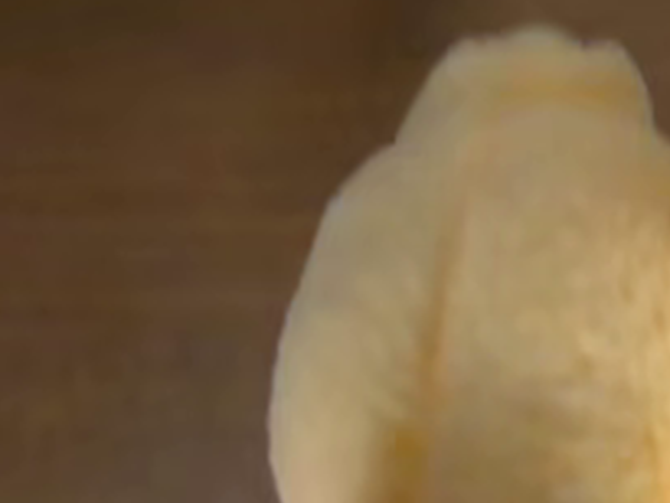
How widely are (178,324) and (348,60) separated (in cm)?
8.3

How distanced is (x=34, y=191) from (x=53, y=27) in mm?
43

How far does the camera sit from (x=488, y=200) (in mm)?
95

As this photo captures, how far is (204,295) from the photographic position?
0.293 m

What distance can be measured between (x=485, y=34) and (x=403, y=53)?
2.1 centimetres

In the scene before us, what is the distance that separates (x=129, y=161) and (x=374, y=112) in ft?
0.221

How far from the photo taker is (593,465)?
85 mm

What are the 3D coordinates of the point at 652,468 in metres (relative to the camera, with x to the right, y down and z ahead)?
(0.026, 0.018, 0.084)

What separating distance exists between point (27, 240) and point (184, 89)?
60 mm

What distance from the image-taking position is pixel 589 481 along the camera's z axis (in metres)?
0.085

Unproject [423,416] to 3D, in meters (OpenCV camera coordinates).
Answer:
(0.008, 0.014, 0.092)

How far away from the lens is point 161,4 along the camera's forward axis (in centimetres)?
29.3

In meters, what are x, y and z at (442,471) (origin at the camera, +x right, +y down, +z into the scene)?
(0.009, 0.019, 0.090)

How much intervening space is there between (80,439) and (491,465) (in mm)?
237

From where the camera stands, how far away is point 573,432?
8.6cm

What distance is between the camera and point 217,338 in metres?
0.293

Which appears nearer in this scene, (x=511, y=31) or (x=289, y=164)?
(x=511, y=31)

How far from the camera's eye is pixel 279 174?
28.4 centimetres

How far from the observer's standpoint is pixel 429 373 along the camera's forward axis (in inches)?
3.66
